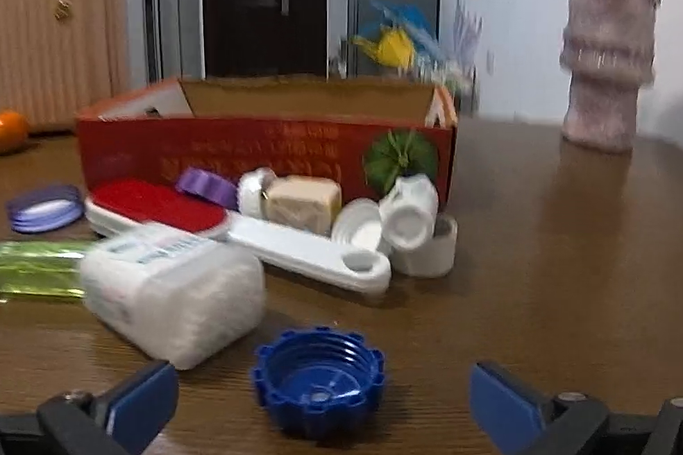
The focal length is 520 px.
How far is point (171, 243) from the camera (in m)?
0.25
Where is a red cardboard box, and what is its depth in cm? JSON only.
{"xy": [365, 131], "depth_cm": 38.9}
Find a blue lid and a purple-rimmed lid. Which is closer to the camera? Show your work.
Blue lid: pixel (318, 381), depth ≈ 21.9 cm
Purple-rimmed lid: pixel (195, 181), depth ≈ 34.5 cm
Compare the depths: 21.9 < 34.5
Closer to the camera: blue lid
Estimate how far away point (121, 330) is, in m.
0.24
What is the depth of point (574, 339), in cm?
25.2
